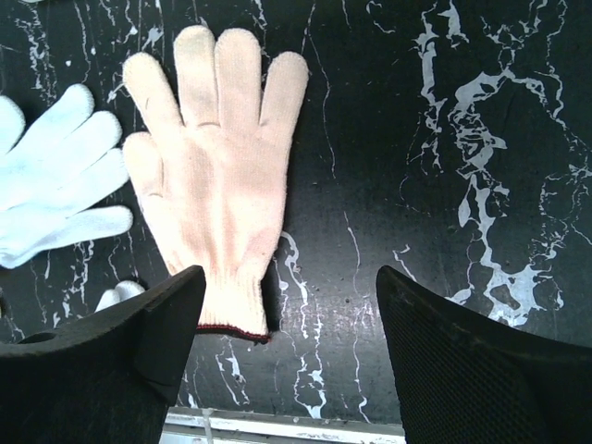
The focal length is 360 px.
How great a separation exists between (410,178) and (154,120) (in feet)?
0.596

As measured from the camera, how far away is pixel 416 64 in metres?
0.206

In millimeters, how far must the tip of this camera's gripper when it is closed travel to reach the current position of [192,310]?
41

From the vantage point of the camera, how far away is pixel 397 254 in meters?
0.227

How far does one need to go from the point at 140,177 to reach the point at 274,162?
10.9 centimetres

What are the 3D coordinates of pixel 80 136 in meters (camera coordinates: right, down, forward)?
(-0.169, -0.070, 0.282)

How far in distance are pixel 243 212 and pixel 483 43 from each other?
172 millimetres

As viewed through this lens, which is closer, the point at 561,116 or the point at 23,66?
the point at 561,116

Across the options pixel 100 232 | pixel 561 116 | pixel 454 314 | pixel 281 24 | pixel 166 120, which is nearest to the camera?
pixel 454 314

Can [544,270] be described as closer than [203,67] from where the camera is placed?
Yes

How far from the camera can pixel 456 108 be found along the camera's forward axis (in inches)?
8.01

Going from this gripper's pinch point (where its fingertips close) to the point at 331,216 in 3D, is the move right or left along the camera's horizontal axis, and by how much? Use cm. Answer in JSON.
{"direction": "right", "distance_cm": 2.5}

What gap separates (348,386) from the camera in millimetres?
252

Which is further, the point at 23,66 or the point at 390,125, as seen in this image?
the point at 23,66

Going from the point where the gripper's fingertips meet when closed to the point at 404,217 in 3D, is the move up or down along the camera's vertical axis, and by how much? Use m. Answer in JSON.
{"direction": "up", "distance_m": 0.025}

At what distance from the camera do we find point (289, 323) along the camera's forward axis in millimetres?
258

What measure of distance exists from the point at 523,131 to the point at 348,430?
0.224 m

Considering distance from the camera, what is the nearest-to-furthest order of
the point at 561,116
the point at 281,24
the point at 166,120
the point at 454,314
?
the point at 454,314, the point at 561,116, the point at 281,24, the point at 166,120

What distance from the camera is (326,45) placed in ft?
0.721

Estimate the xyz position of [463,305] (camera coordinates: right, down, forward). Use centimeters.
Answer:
(10.1, 4.8, 21.9)

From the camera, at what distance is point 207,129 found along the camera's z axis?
0.809 feet

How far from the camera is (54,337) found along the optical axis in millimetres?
74

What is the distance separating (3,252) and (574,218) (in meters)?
0.434

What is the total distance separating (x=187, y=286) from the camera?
0.407 feet

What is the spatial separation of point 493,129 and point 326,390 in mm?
201

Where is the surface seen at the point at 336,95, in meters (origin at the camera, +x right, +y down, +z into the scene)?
(0.024, -0.080, 0.223)

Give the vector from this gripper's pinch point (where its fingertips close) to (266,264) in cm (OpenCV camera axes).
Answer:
(-1.7, 0.5, 9.0)
